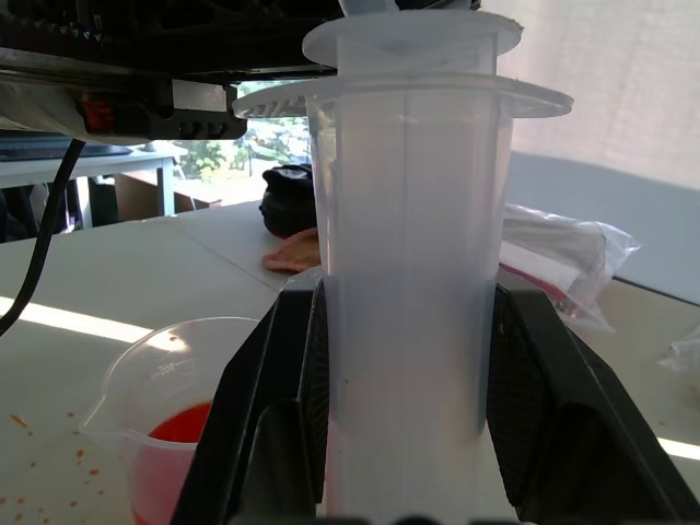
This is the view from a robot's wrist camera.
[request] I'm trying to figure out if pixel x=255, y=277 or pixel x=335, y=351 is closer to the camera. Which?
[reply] pixel x=335, y=351
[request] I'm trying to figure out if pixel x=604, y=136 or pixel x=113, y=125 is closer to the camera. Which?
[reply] pixel x=113, y=125
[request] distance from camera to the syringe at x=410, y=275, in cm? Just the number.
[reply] 7.7
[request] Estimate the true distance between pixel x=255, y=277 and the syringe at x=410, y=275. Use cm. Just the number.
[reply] 47.5
